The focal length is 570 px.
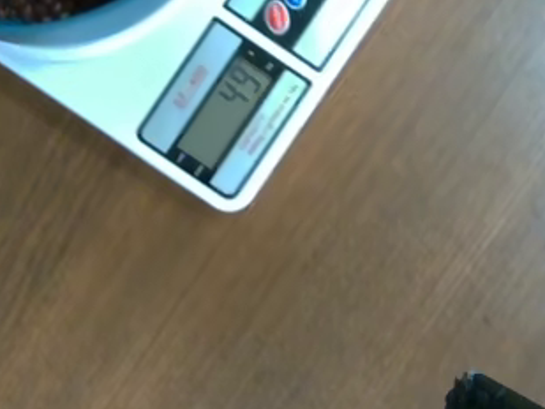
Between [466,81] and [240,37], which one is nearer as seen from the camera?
[240,37]

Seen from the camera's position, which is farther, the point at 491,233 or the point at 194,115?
the point at 491,233

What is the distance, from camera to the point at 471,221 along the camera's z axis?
0.954ft

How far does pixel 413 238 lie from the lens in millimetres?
288

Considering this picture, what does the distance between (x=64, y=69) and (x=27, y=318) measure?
125 mm

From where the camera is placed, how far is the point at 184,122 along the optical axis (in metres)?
0.27

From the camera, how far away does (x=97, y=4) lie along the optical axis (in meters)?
0.24

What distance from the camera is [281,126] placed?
0.27 m

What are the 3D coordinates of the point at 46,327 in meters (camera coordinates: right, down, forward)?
(-0.113, 0.062, 0.275)

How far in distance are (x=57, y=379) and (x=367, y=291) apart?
0.520ft

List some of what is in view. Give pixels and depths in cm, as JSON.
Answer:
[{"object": "display", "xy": [231, 96], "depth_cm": 26.9}, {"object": "round buttons", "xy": [281, 14], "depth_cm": 27.2}]

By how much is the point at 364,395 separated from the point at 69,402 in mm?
143

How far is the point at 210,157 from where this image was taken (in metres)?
0.27

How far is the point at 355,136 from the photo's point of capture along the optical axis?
0.952ft

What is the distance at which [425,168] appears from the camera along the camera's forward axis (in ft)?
0.95

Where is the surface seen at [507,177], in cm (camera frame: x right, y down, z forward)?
(11.1, -1.3, 29.3)

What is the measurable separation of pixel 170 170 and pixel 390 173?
0.11 m
